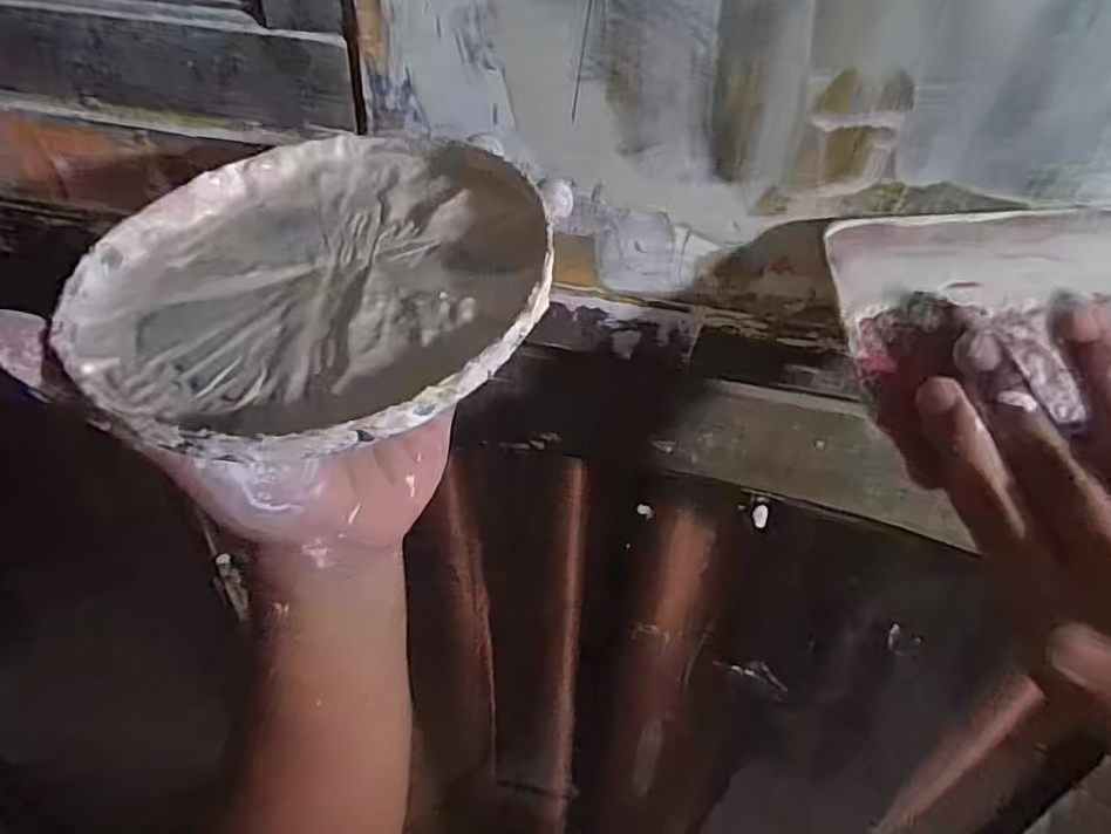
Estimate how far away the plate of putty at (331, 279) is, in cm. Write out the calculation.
Edges: (60, 365), (549, 218)
Physical size ≈ 16.5 cm
Apparent size = √((549 - 60)² + (365 - 218)²) = 511 px
Focal length ≈ 680 px
Depth = focal length · physical size / apparent size = 680 · 16.5 / 511 = 22.0 cm
